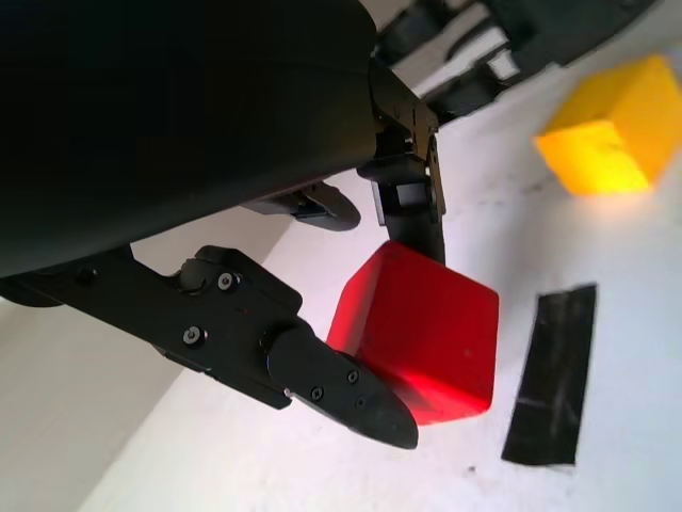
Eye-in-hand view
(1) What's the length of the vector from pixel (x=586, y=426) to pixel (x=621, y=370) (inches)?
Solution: The distance is about 0.9 in.
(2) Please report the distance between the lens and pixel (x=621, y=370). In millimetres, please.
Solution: It's 143 mm away.
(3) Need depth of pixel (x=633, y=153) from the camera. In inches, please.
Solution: Its depth is about 7.0 in.
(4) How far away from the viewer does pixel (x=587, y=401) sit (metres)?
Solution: 0.145 m, roughly.
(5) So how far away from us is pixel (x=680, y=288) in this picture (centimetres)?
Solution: That's 14.5 cm.
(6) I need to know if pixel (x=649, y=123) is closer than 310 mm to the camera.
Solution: yes
